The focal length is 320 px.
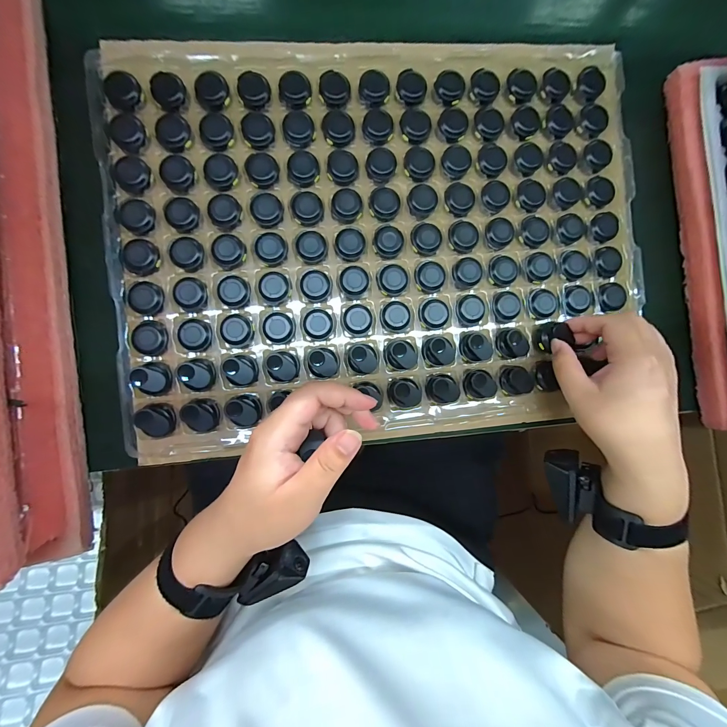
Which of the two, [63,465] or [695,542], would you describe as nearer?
[63,465]

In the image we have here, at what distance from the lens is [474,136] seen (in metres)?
0.32

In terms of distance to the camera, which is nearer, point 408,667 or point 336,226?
point 408,667

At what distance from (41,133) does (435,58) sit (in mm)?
358

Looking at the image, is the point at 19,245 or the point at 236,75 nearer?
the point at 19,245

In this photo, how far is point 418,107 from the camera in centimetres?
31.0

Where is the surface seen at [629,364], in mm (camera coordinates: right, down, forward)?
(199, 1, 240)

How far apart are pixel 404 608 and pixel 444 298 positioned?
0.26 metres

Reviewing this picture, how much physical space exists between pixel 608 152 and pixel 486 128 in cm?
13.3

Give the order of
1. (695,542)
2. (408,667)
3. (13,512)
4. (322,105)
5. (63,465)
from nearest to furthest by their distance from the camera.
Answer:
(408,667)
(13,512)
(63,465)
(322,105)
(695,542)

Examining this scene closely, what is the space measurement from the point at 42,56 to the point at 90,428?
324mm

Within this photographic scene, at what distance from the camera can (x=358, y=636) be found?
212 millimetres

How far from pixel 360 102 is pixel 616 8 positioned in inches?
29.37

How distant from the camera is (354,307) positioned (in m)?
0.30

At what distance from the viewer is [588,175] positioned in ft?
1.08

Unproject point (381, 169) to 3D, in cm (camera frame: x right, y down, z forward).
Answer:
(1.7, -18.5, 30.5)

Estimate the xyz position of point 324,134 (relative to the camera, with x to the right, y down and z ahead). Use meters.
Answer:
(-0.036, -0.216, 0.302)

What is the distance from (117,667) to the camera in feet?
0.76

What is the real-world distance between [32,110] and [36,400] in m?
0.24

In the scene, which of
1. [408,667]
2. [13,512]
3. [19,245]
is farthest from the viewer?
[19,245]

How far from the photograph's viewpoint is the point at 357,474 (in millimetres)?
431

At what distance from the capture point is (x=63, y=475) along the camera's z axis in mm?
268

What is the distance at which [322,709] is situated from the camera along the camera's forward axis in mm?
175
